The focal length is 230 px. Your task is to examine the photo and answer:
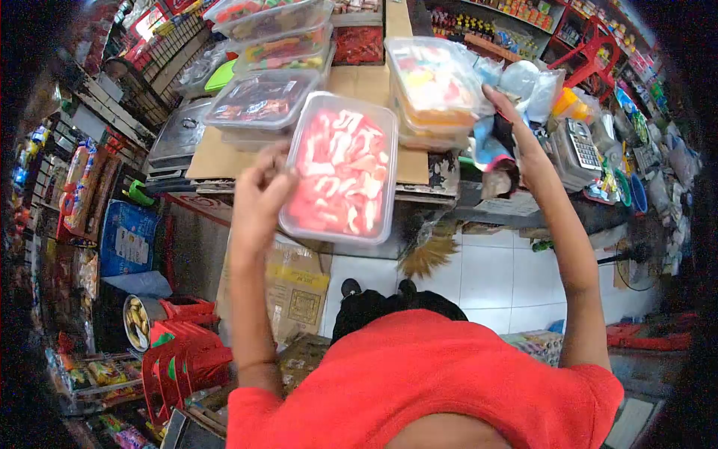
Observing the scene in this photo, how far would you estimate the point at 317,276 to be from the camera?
1361 millimetres

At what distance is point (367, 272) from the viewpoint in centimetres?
132.1

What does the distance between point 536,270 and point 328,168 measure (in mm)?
1643

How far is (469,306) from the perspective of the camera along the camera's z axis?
1230 mm

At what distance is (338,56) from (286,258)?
1.234m

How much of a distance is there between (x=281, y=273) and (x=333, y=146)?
129.9cm

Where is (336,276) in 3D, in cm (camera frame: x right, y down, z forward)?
(-13.0, 29.3, 135.6)

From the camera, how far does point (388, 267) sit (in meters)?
1.316

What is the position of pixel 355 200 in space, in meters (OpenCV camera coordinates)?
(-0.003, -0.029, 0.243)

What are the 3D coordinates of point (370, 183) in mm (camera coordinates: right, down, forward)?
(13, -48, 247)

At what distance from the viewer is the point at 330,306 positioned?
131.2 centimetres

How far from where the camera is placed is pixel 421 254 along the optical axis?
1.301 metres

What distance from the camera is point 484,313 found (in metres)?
1.188

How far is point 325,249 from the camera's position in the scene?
1.340 meters

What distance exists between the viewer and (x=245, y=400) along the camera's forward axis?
0.170m

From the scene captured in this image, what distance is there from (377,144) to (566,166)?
2.387 feet
